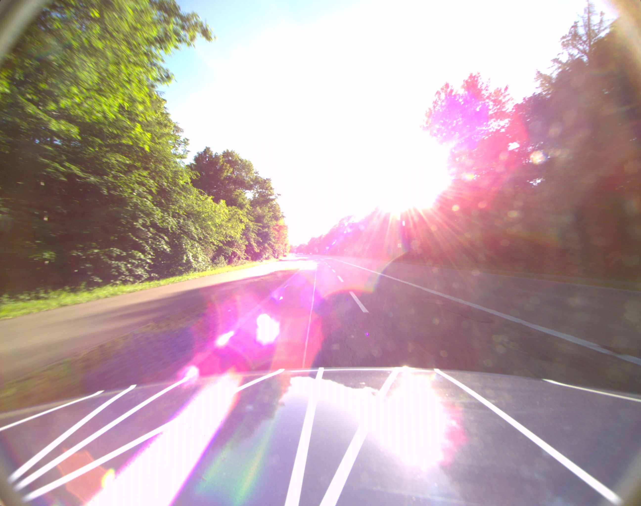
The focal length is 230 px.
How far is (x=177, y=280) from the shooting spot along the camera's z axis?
12.8m

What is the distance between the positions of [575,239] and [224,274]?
24282 millimetres

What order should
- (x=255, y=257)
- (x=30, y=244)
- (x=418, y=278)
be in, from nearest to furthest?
1. (x=30, y=244)
2. (x=418, y=278)
3. (x=255, y=257)

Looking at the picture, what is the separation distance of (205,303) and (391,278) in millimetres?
9966

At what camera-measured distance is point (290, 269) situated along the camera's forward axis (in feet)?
73.2

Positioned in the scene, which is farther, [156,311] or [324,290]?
[324,290]

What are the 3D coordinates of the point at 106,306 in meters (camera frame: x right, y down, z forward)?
(-6.88, 1.64, 7.18)

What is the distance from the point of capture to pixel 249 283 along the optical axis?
1233 centimetres

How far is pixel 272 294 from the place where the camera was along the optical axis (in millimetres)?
9326

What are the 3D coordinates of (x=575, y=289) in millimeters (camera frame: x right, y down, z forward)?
(9717, 1285, 8621)

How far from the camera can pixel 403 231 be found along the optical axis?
38.2 meters

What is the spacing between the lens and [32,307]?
6336 millimetres

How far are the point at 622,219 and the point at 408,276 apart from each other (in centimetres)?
1134

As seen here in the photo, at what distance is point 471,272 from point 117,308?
61.1 ft

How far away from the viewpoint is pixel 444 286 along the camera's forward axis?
390 inches

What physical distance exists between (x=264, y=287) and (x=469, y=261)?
73.7ft

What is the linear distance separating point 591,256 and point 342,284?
1701cm

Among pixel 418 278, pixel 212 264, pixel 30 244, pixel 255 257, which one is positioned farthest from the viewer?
pixel 255 257

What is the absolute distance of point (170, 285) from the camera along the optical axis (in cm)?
1138

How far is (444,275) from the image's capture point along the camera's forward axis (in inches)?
548

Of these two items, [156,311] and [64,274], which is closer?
[156,311]

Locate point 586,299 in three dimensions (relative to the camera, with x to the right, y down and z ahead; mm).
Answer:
(8177, 1347, 6942)

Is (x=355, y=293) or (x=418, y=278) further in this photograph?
(x=418, y=278)
